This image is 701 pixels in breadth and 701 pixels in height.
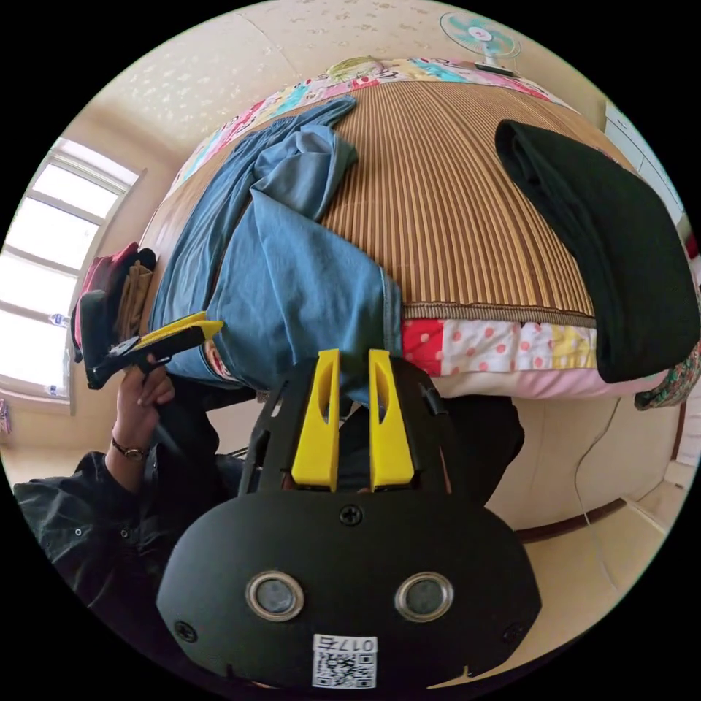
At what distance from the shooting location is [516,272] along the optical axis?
13.6 cm

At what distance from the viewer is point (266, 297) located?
0.226m

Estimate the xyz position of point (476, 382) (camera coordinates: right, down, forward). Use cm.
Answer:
(10.7, 2.3, 15.6)

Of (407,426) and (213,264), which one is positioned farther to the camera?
(213,264)

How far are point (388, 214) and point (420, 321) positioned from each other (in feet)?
0.415

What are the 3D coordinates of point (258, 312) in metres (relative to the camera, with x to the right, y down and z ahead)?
(-0.112, -0.053, 0.227)

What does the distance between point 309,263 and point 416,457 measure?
0.196 m

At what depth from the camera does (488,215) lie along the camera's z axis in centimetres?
15.0

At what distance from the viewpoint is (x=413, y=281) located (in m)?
0.166

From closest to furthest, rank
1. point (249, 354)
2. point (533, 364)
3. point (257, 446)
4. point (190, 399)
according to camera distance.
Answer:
point (257, 446), point (533, 364), point (249, 354), point (190, 399)

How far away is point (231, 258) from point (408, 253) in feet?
0.823

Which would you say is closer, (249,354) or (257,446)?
(257,446)

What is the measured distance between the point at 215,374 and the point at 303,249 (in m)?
0.250

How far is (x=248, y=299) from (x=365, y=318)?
164 millimetres

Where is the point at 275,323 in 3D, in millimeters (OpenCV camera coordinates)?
(-85, -37, 218)

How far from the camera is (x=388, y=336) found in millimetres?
164

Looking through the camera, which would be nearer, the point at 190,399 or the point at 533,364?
the point at 533,364

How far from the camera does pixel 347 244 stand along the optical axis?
185 millimetres

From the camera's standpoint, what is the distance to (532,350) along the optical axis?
129 mm

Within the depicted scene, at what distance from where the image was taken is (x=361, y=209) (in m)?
0.199

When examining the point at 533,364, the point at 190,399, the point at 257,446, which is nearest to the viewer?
the point at 257,446

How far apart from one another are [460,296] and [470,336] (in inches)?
1.33

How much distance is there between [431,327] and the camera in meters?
0.159
